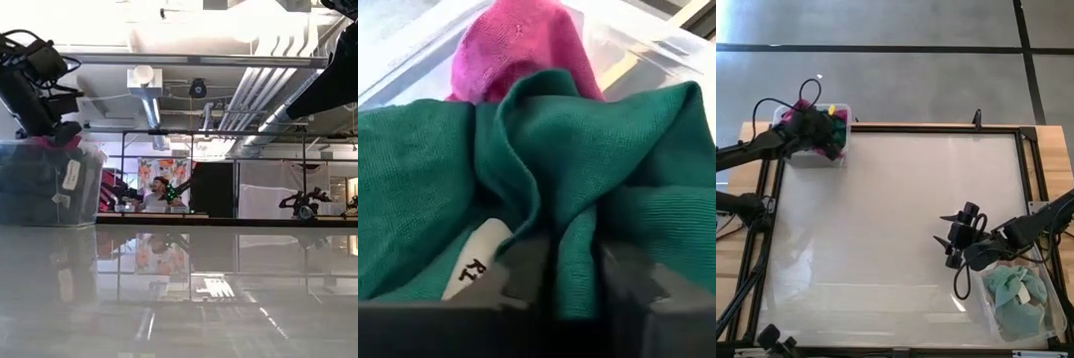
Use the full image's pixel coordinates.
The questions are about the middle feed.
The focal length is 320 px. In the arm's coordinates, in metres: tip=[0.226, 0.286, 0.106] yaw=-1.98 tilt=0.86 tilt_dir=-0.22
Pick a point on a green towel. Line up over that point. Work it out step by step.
Green towel: at (549, 199)
Going straight down, the gripper lands at: (571, 238)
Gap right in the picture: about -0.003 m
Gap up in the picture: about 0.005 m
Picture right, in the arm's axes = (cos(yaw), sin(yaw)) = (cos(-1.98), sin(-1.98)) = (-0.398, -0.917)
Picture up, in the arm's axes = (-sin(yaw), cos(yaw)) = (0.917, -0.398)
Move = gap right * picture right + gap up * picture up = -0.003 * (-0.398, -0.917) + 0.005 * (0.917, -0.398) = (0.006, 0.001) m
New position = tip + move = (0.226, 0.286) + (0.006, 0.001) = (0.232, 0.287) m
Distance to move = sqrt(0.006^2 + 0.001^2) = 0.006 m
Lined up already (within 0.02 m)? 0.006 < 0.02, so yes
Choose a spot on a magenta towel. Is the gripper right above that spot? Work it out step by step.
Magenta towel: at (518, 50)
Going straight down, the gripper lands at: (571, 238)
Gap right in the picture: about -0.010 m
Gap up in the picture: about 0.056 m
Picture right, in the arm's axes = (cos(yaw), sin(yaw)) = (cos(-1.98), sin(-1.98)) = (-0.398, -0.917)
Picture up, in the arm's axes = (-sin(yaw), cos(yaw)) = (0.917, -0.398)
Move = gap right * picture right + gap up * picture up = -0.010 * (-0.398, -0.917) + 0.056 * (0.917, -0.398) = (0.055, -0.013) m
New position = tip + move = (0.226, 0.286) + (0.055, -0.013) = (0.281, 0.273) m
Distance to move = sqrt(0.055^2 + (-0.013)^2) = 0.057 m
Lined up (within 0.02 m)? 0.057 >= 0.02, so no
